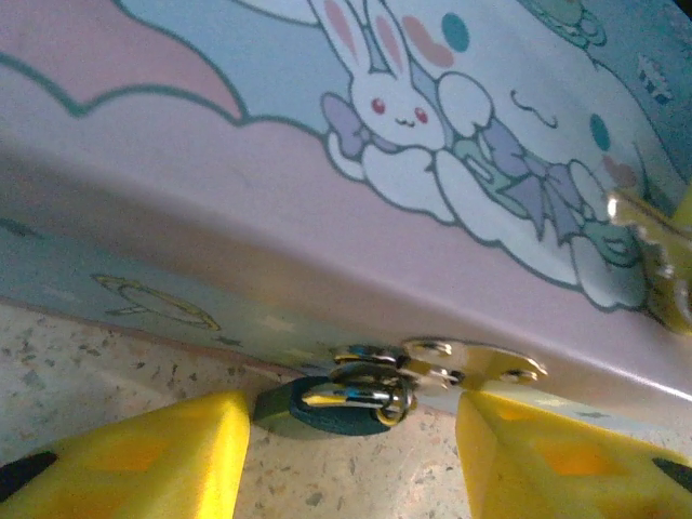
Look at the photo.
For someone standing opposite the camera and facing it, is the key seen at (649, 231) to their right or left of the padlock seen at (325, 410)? left
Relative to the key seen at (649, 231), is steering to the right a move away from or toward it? toward
